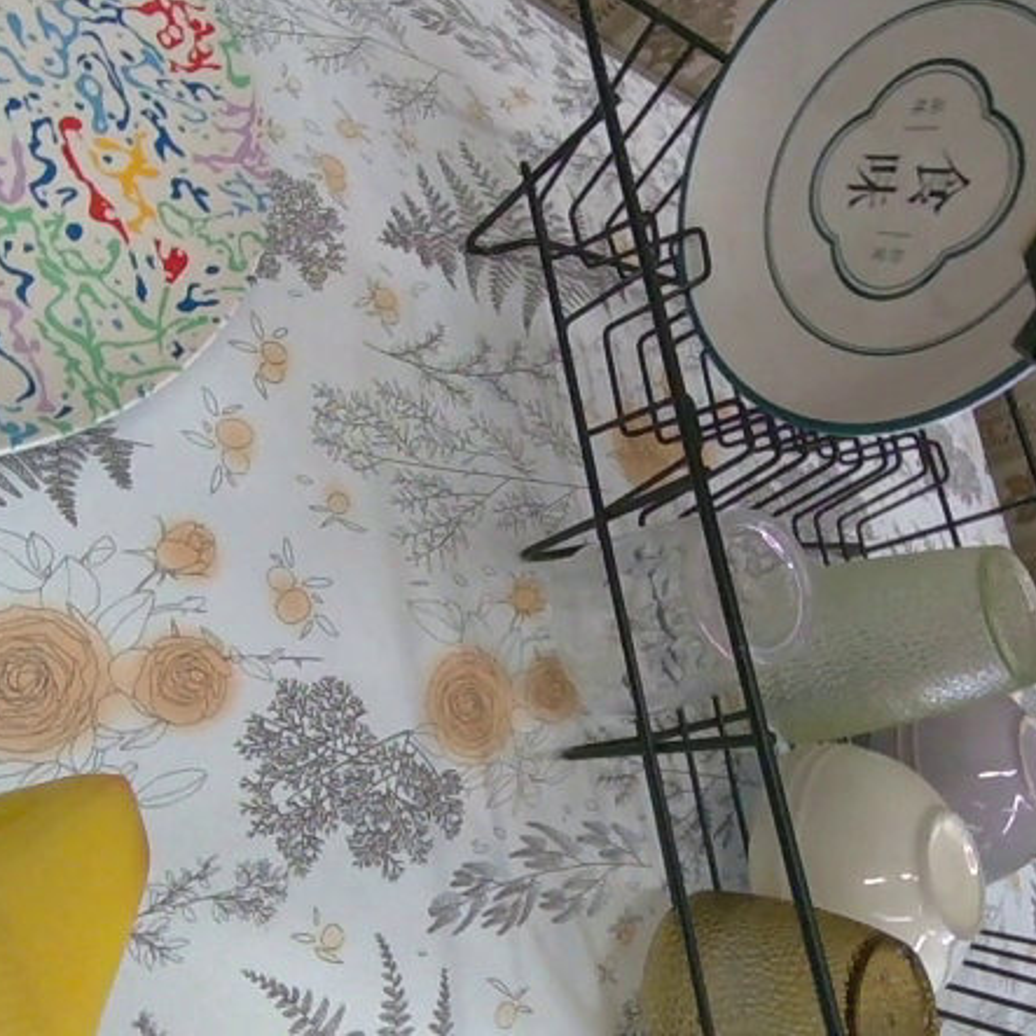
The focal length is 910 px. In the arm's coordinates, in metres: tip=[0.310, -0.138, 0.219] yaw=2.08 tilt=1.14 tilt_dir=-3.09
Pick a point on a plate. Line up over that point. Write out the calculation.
Plate: at (908, 106)
Spot straight below the gripper: (21, 908)
Error right in the picture ≈ 0.181 m
Error up in the picture ≈ 0.269 m
Picture right, in the arm's axes = (cos(yaw), sin(yaw)) = (cos(2.08), sin(2.08)) = (-0.487, 0.873)
Picture up, in the arm's axes = (-sin(yaw), cos(yaw)) = (-0.873, -0.487)
Move = error right · picture right + error up · picture up = 0.181 · (-0.487, 0.873) + 0.269 · (-0.873, -0.487) = (-0.323, 0.027) m
Goal = tip + move = (0.310, -0.138) + (-0.323, 0.027) = (-0.013, -0.111) m
Length of the move = √((-0.323)² + 0.027²) = 0.324 m
Lined up already (within 0.02 m)? 0.324 ≥ 0.02, so no
